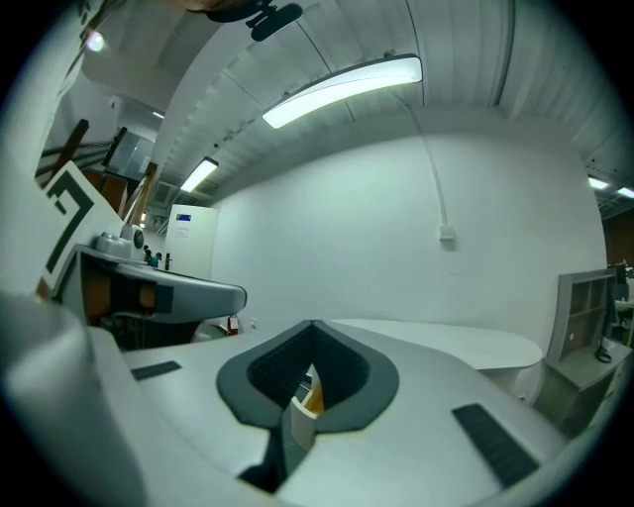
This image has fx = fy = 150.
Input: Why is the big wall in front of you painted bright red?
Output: It isn't red; the wall is white.
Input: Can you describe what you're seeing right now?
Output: I see a wide fisheye view of an indoor room with a plain white wall, bright ceiling lights, a white rounded table and grey furniture, with pale and dark gripper parts in the foreground.
Input: Taking pixel x=405, y=287 as the closer one, how much farther is pixel x=253, y=152 in feet?
Output: Looks like 2.9 feet.
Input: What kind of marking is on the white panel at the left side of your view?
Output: It has a bold black angular pattern, like part of a square printed marker.
